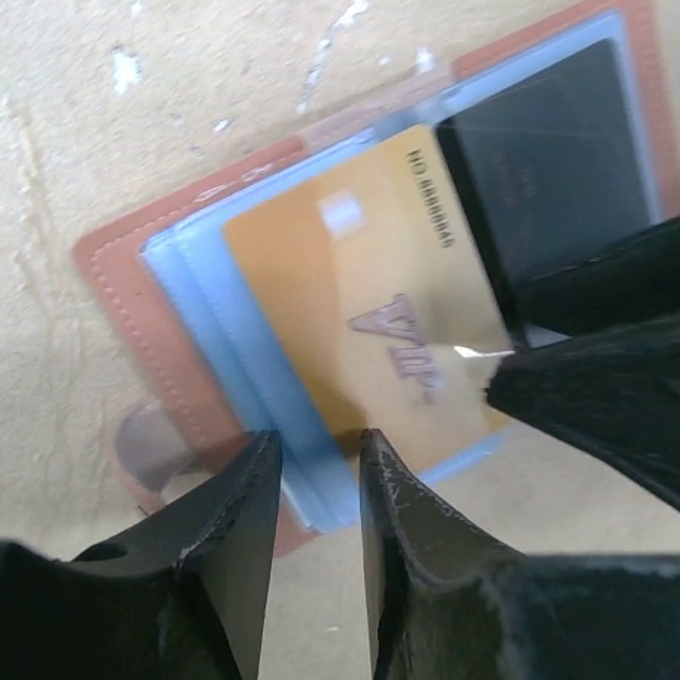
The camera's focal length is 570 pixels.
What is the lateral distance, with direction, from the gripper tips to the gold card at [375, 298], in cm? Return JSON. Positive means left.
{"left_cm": -1.4}
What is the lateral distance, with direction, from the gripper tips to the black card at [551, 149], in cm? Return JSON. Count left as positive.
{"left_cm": -6.1}
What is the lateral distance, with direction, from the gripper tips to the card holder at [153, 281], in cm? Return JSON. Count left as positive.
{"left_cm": 3.9}
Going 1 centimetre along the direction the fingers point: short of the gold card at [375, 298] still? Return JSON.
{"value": true}
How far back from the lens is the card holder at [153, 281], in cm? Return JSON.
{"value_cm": 13.6}
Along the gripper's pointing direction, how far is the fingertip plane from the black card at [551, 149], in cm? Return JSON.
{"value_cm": 5.5}
